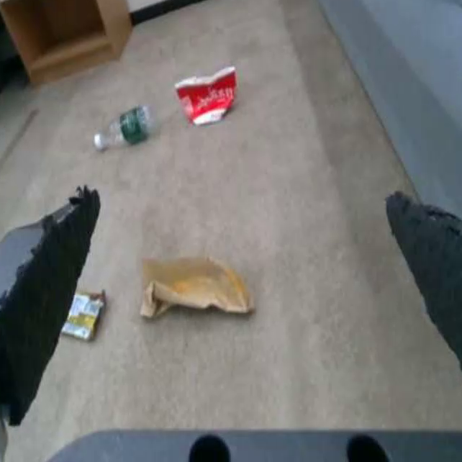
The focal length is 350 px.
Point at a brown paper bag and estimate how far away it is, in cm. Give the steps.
Pixel: (198, 283)
Edge pixels: (144, 288), (244, 285)
Size in the image = √((244 - 144)² + (288 - 285)²) = 100 px
Actual size ≈ 16.0 cm
Distance = focal length · actual size / size in the image = 350 · 16.0 / 100 = 56.0 cm
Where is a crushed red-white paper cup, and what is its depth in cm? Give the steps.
Pixel: (207, 97)
Edge pixels: (182, 105), (235, 90)
Size in the image = √((235 - 182)² + (105 - 90)²) = 55 px
Actual size ≈ 14.7 cm
Distance = focal length · actual size / size in the image = 350 · 14.7 / 55 = 93.5 cm
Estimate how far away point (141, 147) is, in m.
0.945
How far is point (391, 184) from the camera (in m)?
0.625
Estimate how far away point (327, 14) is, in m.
1.097
